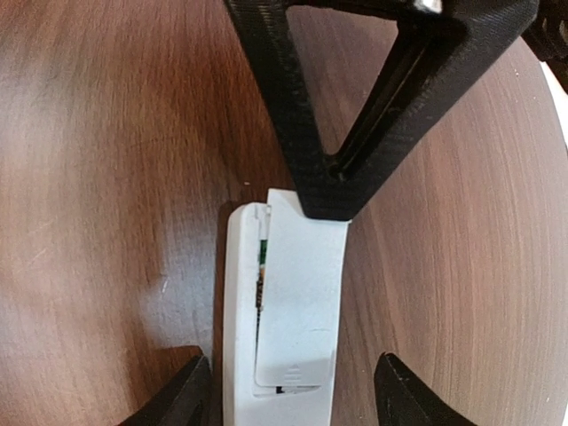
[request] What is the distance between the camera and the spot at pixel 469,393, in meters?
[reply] Roughly 0.155 meters
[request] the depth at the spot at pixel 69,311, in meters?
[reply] Roughly 0.077 meters
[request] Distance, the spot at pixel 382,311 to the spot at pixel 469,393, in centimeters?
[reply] Roughly 11.8 centimeters
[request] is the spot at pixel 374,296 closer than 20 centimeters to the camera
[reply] Yep
